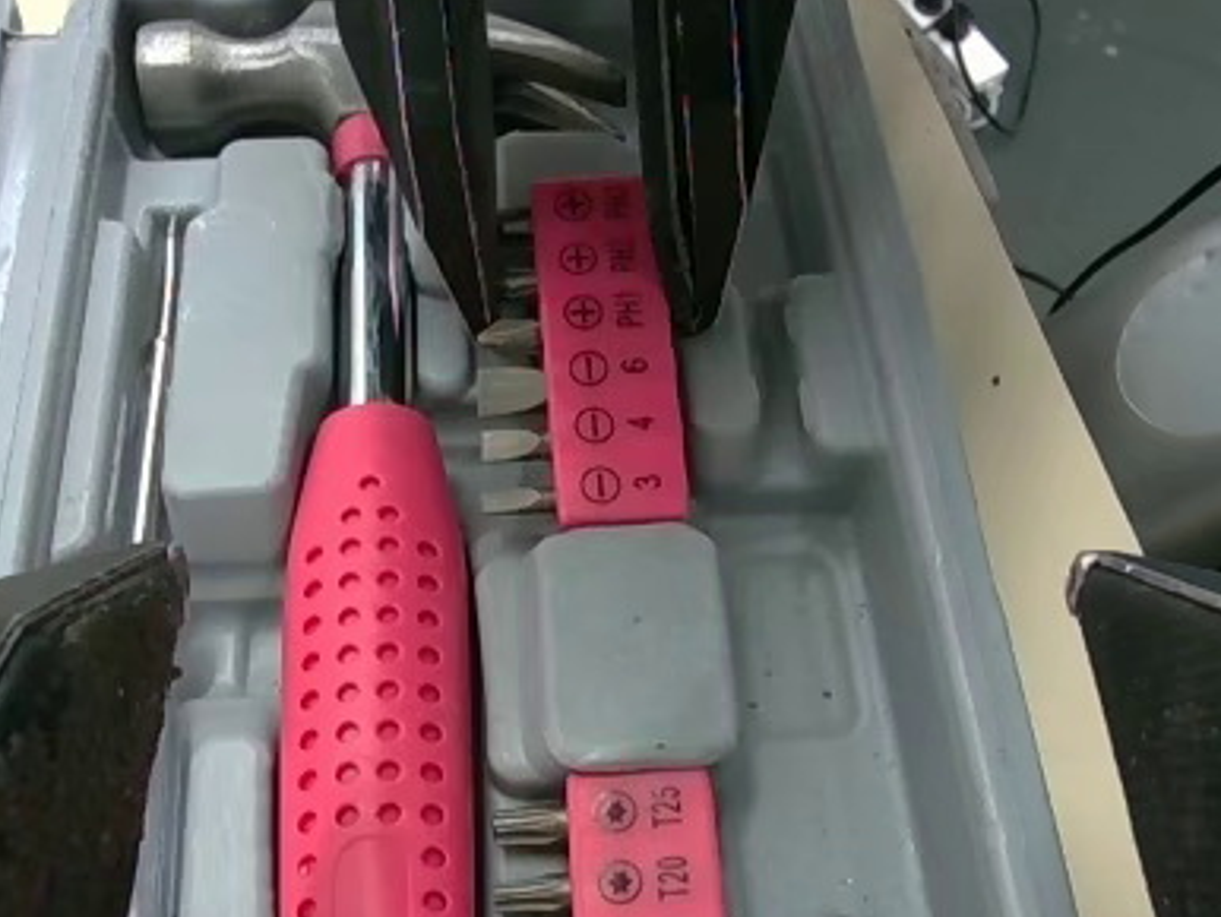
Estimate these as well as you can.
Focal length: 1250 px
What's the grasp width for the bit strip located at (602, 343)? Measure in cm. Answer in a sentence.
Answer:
The bit strip located at (602, 343) has a width of 1.7 centimetres.
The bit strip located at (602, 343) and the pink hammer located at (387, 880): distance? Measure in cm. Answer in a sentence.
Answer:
Measured in 3D, the distance from the bit strip located at (602, 343) to the pink hammer located at (387, 880) is 7.3 centimetres.
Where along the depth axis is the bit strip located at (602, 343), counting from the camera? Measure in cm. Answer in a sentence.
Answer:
Along the camera's viewing axis, the bit strip located at (602, 343) is 16.0 centimetres out.
